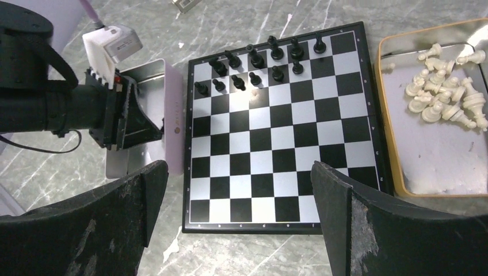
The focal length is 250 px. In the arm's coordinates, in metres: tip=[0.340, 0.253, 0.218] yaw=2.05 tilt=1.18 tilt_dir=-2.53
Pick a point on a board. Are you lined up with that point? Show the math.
Board: at (300, 120)
Spot straight below the gripper: (291, 191)
Error right in the image ≈ 0.017 m
Error up in the image ≈ 0.096 m
Image right, in the arm's axes = (cos(yaw), sin(yaw)) = (cos(2.05), sin(2.05)) = (-0.461, 0.887)
Image up, in the arm's axes = (-sin(yaw), cos(yaw)) = (-0.887, -0.461)
Move = error right × image right + error up × image up = 0.017 × (-0.461, 0.887) + 0.096 × (-0.887, -0.461) = (-0.093, -0.029) m
New position = tip + move = (0.340, 0.253) + (-0.093, -0.029) = (0.247, 0.224) m
Distance to move = √((-0.093)² + (-0.029)²) = 0.097 m
Lined up (within 0.02 m)? 0.097 ≥ 0.02, so no
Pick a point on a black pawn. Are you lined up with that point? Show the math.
Black pawn: at (319, 47)
Spot straight below the gripper: (291, 191)
Error right in the image ≈ 0.051 m
Error up in the image ≈ 0.198 m
Image right, in the arm's axes = (cos(yaw), sin(yaw)) = (cos(2.05), sin(2.05)) = (-0.461, 0.887)
Image up, in the arm's axes = (-sin(yaw), cos(yaw)) = (-0.887, -0.461)
Move = error right × image right + error up × image up = 0.051 × (-0.461, 0.887) + 0.198 × (-0.887, -0.461) = (-0.199, -0.046) m
New position = tip + move = (0.340, 0.253) + (-0.199, -0.046) = (0.141, 0.207) m
Distance to move = √((-0.199)² + (-0.046)²) = 0.204 m
Lined up (within 0.02 m)? 0.204 ≥ 0.02, so no
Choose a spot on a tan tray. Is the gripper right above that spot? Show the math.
Tan tray: at (438, 150)
Spot straight below the gripper: (291, 191)
Error right in the image ≈ 0.175 m
Error up in the image ≈ 0.044 m
Image right, in the arm's axes = (cos(yaw), sin(yaw)) = (cos(2.05), sin(2.05)) = (-0.461, 0.887)
Image up, in the arm's axes = (-sin(yaw), cos(yaw)) = (-0.887, -0.461)
Move = error right × image right + error up × image up = 0.175 × (-0.461, 0.887) + 0.044 × (-0.887, -0.461) = (-0.120, 0.135) m
New position = tip + move = (0.340, 0.253) + (-0.120, 0.135) = (0.220, 0.388) m
Distance to move = √((-0.120)² + 0.135²) = 0.181 m
Lined up (within 0.02 m)? 0.181 ≥ 0.02, so no
